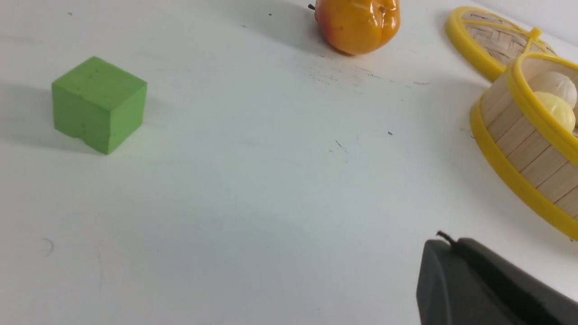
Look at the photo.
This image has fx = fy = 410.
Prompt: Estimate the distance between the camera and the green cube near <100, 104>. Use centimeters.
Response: 20.9

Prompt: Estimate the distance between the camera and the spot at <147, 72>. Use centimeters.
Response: 28.6

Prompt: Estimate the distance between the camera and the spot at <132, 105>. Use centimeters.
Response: 22.8

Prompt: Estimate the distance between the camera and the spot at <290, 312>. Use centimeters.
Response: 20.5

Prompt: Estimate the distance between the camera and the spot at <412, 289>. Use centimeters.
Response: 24.4

